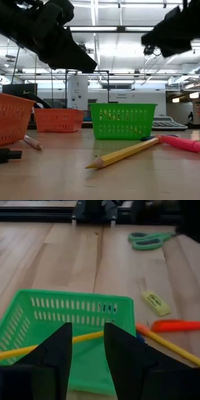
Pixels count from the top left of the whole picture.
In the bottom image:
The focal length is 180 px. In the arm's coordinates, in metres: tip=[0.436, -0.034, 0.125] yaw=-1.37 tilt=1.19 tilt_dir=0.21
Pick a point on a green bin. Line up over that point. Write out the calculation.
Green bin: pixel (46, 329)
Going straight down, the gripper lands at: (89, 387)
Error right in the picture ≈ -0.054 m
Error up in the picture ≈ 0.099 m
Picture right, in the arm's axes = (cos(yaw), sin(yaw)) = (cos(-1.37), sin(-1.37)) = (0.199, -0.980)
Picture up, in the arm's axes = (-sin(yaw), cos(yaw)) = (0.980, 0.199)
Move = error right * picture right + error up * picture up = -0.054 * (0.199, -0.980) + 0.099 * (0.980, 0.199) = (0.086, 0.073) m
Target = tip + move = (0.436, -0.034) + (0.086, 0.073) = (0.522, 0.039) m
Distance to move = sqrt(0.086^2 + 0.073^2) = 0.113 m
Already lined up (within 0.02 m)? 0.113 >= 0.02, so no
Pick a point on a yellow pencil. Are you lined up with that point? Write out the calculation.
Yellow pencil: pixel (12, 353)
Going straight down, the gripper lands at: (89, 387)
Error right in the picture ≈ -0.075 m
Error up in the picture ≈ 0.031 m
Picture right, in the arm's axes = (cos(yaw), sin(yaw)) = (cos(-1.37), sin(-1.37)) = (0.199, -0.980)
Picture up, in the arm's axes = (-sin(yaw), cos(yaw)) = (0.980, 0.199)
Move = error right * picture right + error up * picture up = -0.075 * (0.199, -0.980) + 0.031 * (0.980, 0.199) = (0.015, 0.080) m
Target = tip + move = (0.436, -0.034) + (0.015, 0.080) = (0.451, 0.046) m
Distance to move = sqrt(0.015^2 + 0.080^2) = 0.081 m
Lined up (within 0.02 m)? 0.081 >= 0.02, so no
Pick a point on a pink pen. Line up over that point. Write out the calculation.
Pink pen: pixel (198, 325)
Going straight down, the gripper lands at: (89, 387)
Error right in the picture ≈ 0.157 m
Error up in the picture ≈ 0.093 m
Picture right, in the arm's axes = (cos(yaw), sin(yaw)) = (cos(-1.37), sin(-1.37)) = (0.199, -0.980)
Picture up, in the arm's axes = (-sin(yaw), cos(yaw)) = (0.980, 0.199)
Move = error right * picture right + error up * picture up = 0.157 * (0.199, -0.980) + 0.093 * (0.980, 0.199) = (0.122, -0.135) m
Target = tip + move = (0.436, -0.034) + (0.122, -0.135) = (0.558, -0.169) m
Distance to move = sqrt(0.122^2 + (-0.135)^2) = 0.182 m
Already lined up (within 0.02 m)? 0.182 >= 0.02, so no
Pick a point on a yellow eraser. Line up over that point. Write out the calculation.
Yellow eraser: pixel (155, 302)
Going straight down, the gripper lands at: (89, 387)
Error right in the picture ≈ 0.113 m
Error up in the picture ≈ 0.138 m
Picture right, in the arm's axes = (cos(yaw), sin(yaw)) = (cos(-1.37), sin(-1.37)) = (0.199, -0.980)
Picture up, in the arm's axes = (-sin(yaw), cos(yaw)) = (0.980, 0.199)
Move = error right * picture right + error up * picture up = 0.113 * (0.199, -0.980) + 0.138 * (0.980, 0.199) = (0.158, -0.083) m
Target = tip + move = (0.436, -0.034) + (0.158, -0.083) = (0.594, -0.117) m
Distance to move = sqrt(0.158^2 + (-0.083)^2) = 0.178 m
Already lined up (within 0.02 m)? 0.178 >= 0.02, so no
